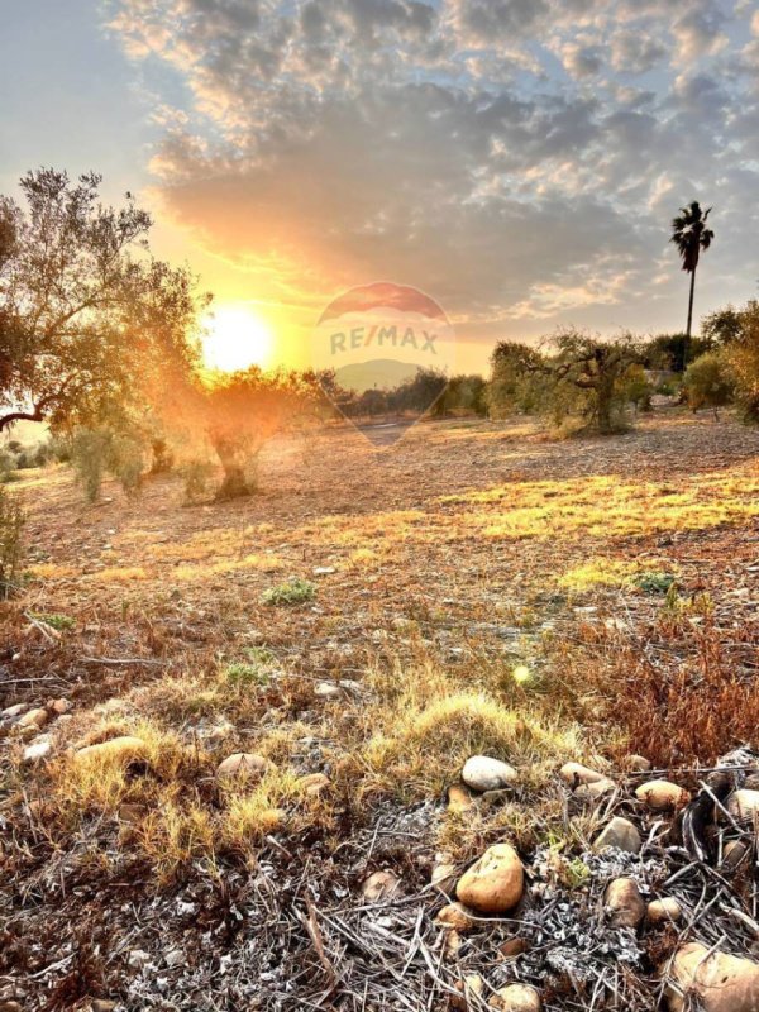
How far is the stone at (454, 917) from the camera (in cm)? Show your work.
Edge pixels: (442, 908), (471, 930)
Real size ≈ 17.9 cm
Size in the image = √((471 − 442)² + (930 − 908)²) = 36 px
Focal length ≈ 550 px
Distance from the camera = focal length × real size / size in the image = 550 × 17.9 / 36 = 273.5 cm
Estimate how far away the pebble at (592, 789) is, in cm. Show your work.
Edge pixels: (575, 796), (615, 784)
Real size ≈ 25.6 cm
Size in the image = √((615 − 575)² + (796 − 784)²) = 42 px
Distance from the camera = focal length × real size / size in the image = 550 × 25.6 / 42 = 335.2 cm
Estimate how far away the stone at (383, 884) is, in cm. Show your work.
Edge pixels: (362, 886), (399, 886)
Real size ≈ 20.4 cm
Size in the image = 399 − 362 = 37 px
Distance from the camera = focal length × real size / size in the image = 550 × 20.4 / 37 = 303.2 cm
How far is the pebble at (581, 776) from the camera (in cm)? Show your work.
Edge pixels: (565, 763), (607, 781)
Real size ≈ 29.2 cm
Size in the image = √((607 − 565)² + (781 − 763)²) = 46 px
Distance from the camera = focal length × real size / size in the image = 550 × 29.2 / 46 = 349.1 cm
